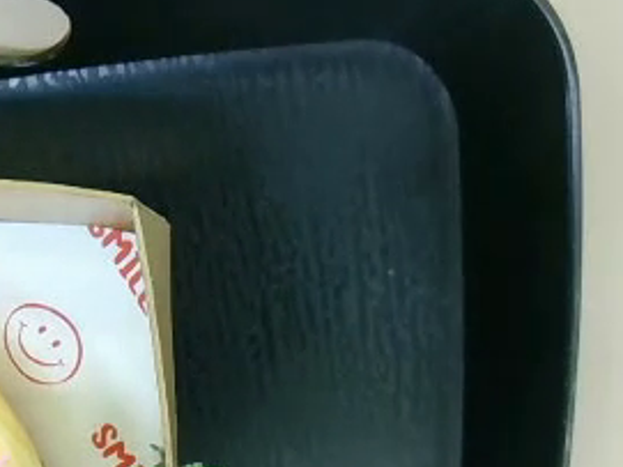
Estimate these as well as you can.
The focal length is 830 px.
**How far is point (343, 152) from me, looking through this camera? A rough figure will do.**
It's 19 cm away.

**How far is the black plastic tray at (343, 302) from me, looking through this camera? A rough figure will do.**
It's 19 cm away.

**How far is point (502, 445) from me, looking through this camera? A rough figure will do.**
It's 20 cm away.

**How far is point (63, 54) from me, looking through this camera? A rough figure will do.**
It's 17 cm away.

**How far is point (311, 8) from me, looking through this camera? A rough figure will do.**
It's 17 cm away.

**How far is point (113, 182) from me, looking through this camera? A rough figure will do.**
It's 18 cm away.

**Next, the distance between the black plastic tray at (343, 302) and point (311, 8). A rough figure will do.**
Just about 7 cm.

